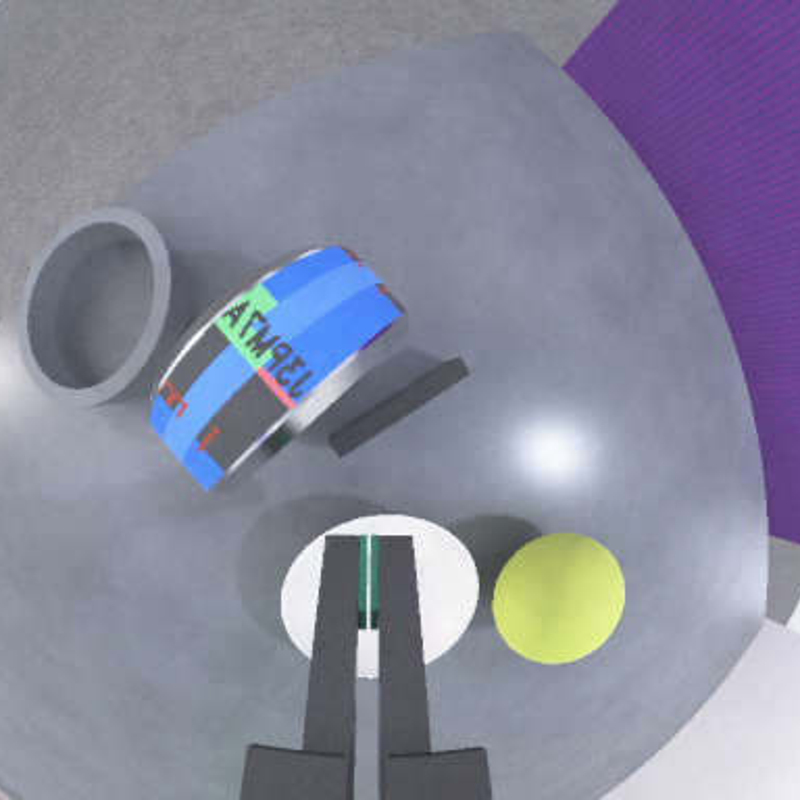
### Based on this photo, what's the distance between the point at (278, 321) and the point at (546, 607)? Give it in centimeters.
14.1

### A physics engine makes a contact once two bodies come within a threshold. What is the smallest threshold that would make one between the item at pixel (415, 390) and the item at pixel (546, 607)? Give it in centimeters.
8.3

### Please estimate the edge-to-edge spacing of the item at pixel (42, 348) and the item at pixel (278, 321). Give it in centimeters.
2.6

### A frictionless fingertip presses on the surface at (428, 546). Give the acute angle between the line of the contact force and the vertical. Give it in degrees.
37

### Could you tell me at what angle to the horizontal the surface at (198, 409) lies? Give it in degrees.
25

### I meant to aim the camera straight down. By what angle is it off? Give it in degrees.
12

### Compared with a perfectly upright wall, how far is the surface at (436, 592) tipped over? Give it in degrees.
56

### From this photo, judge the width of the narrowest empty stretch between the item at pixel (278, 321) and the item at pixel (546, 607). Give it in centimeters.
10.9

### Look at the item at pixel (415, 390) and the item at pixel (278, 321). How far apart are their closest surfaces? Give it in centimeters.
1.2

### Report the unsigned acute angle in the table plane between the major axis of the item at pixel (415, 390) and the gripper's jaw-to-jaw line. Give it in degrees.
33

